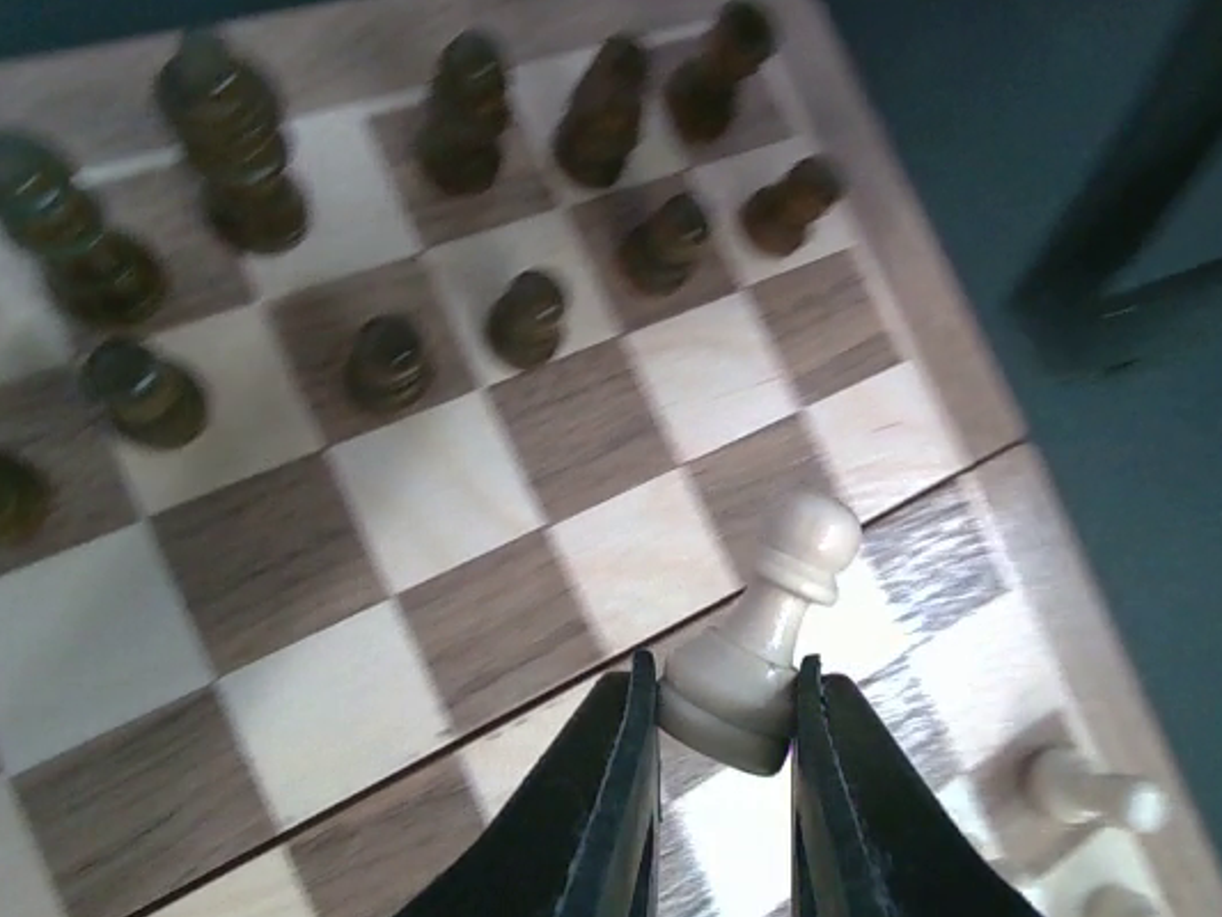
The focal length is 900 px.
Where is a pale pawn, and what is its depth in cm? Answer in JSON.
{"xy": [727, 693], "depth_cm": 8.6}
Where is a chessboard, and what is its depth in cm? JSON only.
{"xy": [290, 645], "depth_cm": 15.5}
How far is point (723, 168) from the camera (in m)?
0.203
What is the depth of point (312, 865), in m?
0.149
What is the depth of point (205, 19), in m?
0.193
